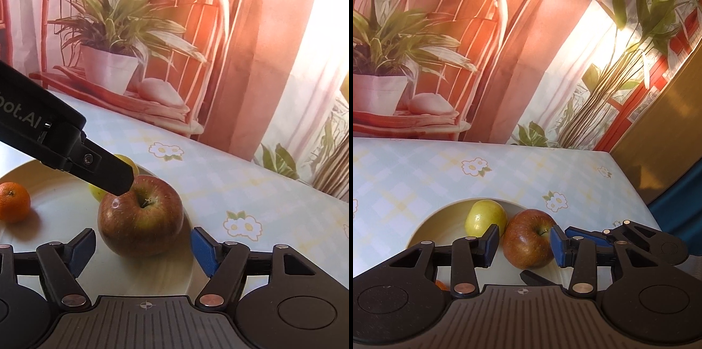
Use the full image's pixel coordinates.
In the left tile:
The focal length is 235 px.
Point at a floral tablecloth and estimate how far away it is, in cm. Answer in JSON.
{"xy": [243, 226], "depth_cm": 23.0}
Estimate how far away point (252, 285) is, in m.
0.164
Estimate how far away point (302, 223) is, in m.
0.240
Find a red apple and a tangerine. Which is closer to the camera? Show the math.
Red apple: at (141, 218), depth ~ 15.5 cm
Tangerine: at (10, 201), depth ~ 17.8 cm
Comparison: 15.5 < 17.8
Answer: red apple
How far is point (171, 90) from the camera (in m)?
0.401
